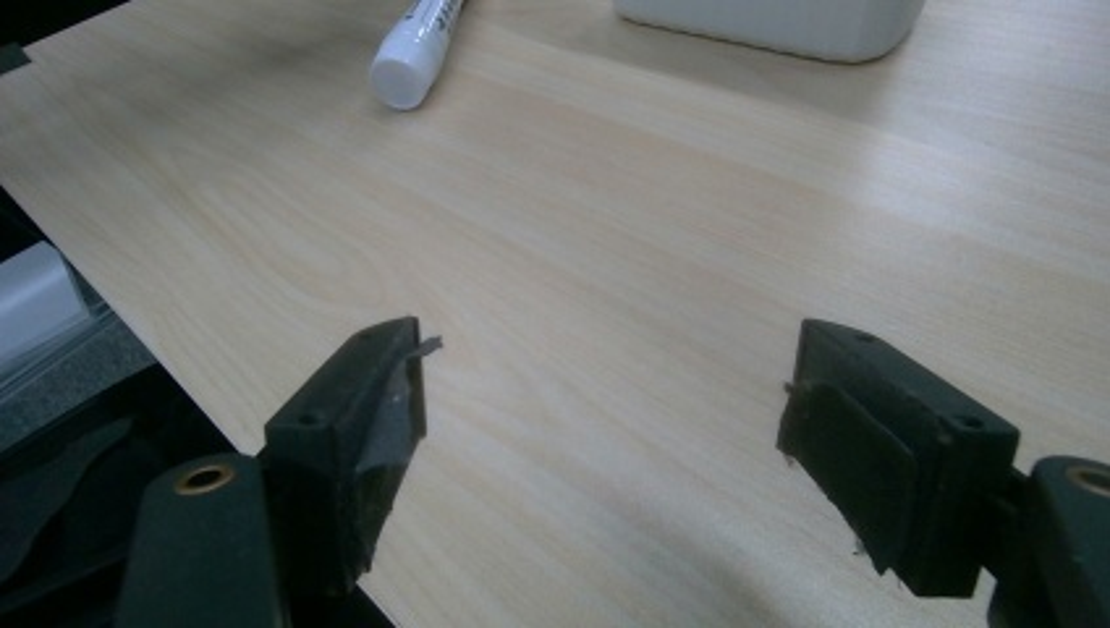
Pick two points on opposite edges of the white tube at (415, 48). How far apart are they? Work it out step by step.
Actual size ≈ 2.6 cm
Edge pixels: (389, 35), (440, 61)
Apparent size = √((440 - 389)² + (61 - 35)²) = 57 px
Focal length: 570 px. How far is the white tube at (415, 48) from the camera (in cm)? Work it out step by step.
Distance from the camera = focal length × actual size / apparent size = 570 × 2.6 / 57 = 26.0 cm
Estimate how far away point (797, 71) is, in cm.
25.4
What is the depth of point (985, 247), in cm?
17.9
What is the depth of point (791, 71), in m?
0.25
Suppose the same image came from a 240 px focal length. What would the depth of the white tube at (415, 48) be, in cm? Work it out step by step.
Distance from the camera = focal length × actual size / apparent size = 240 × 2.6 / 57 = 10.9 cm
